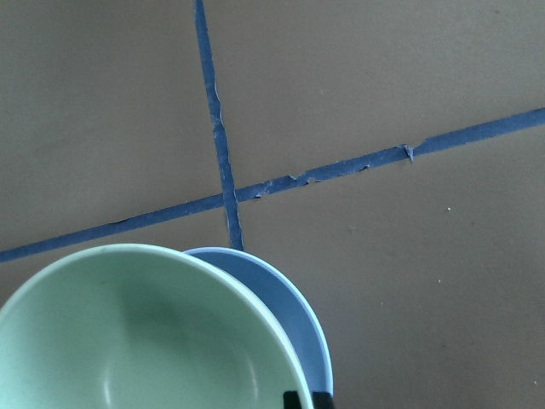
farther from viewpoint point (242,112) vs point (476,86) = point (242,112)
distance from camera to point (25,338) (mm) = 178
camera range to point (289,221) (mm) = 273
point (499,112) distance from lens (mm) = 243
point (210,369) depth estimate (mm) = 197
